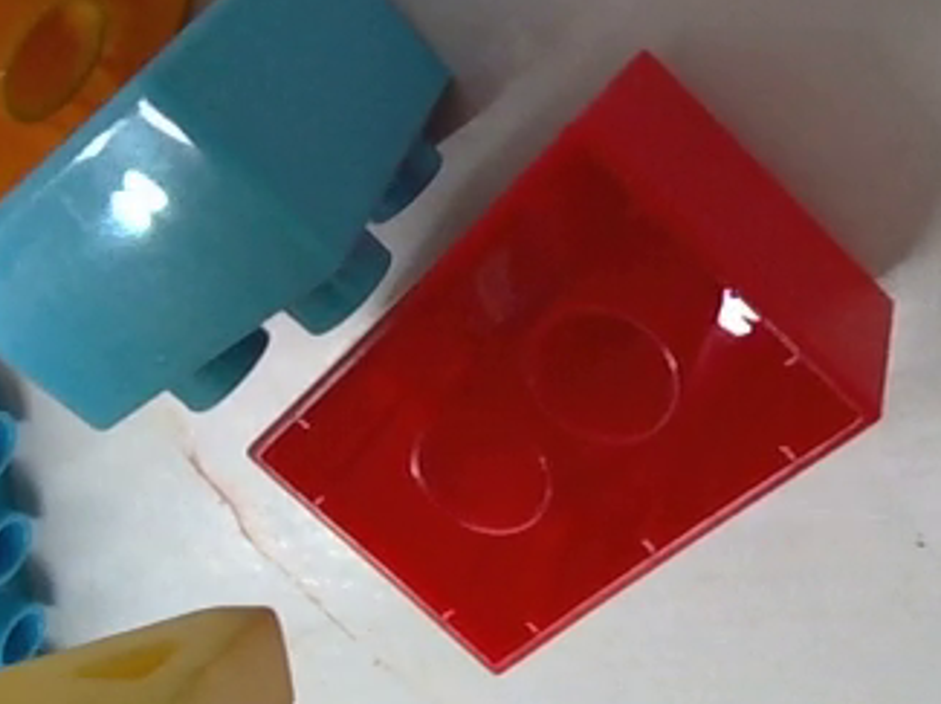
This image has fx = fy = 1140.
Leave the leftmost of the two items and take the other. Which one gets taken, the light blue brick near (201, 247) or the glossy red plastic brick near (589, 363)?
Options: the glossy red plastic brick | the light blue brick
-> the glossy red plastic brick
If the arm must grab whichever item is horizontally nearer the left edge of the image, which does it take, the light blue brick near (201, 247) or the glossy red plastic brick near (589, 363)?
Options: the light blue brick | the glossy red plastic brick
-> the light blue brick
